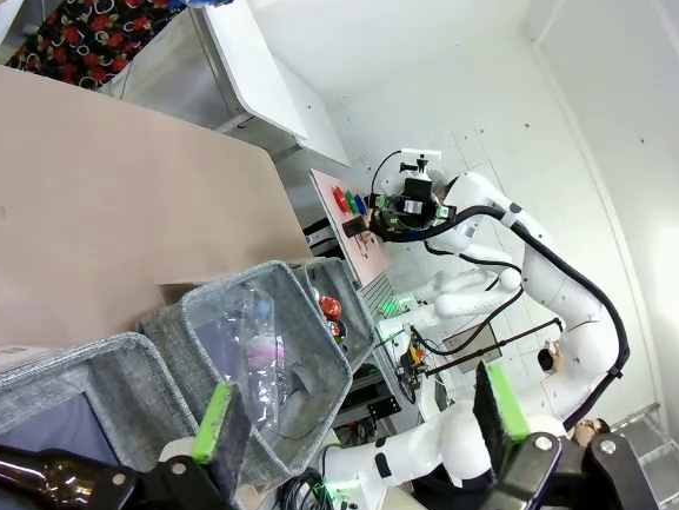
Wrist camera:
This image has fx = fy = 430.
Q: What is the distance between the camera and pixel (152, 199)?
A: 54.9 cm
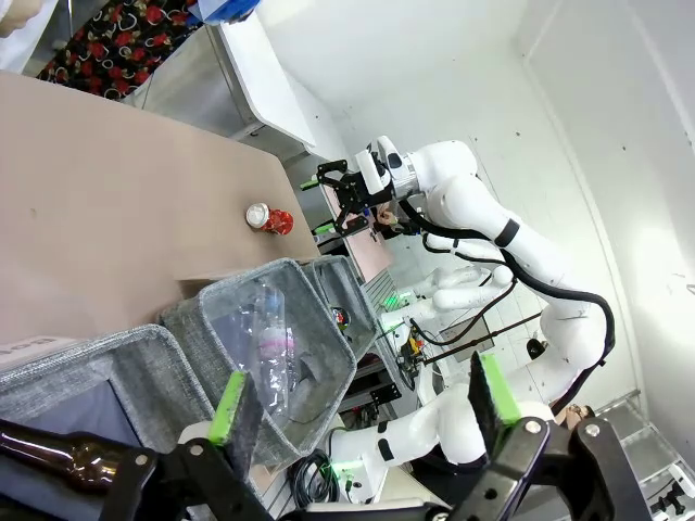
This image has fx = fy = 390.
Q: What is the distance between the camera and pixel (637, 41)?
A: 155.4 cm
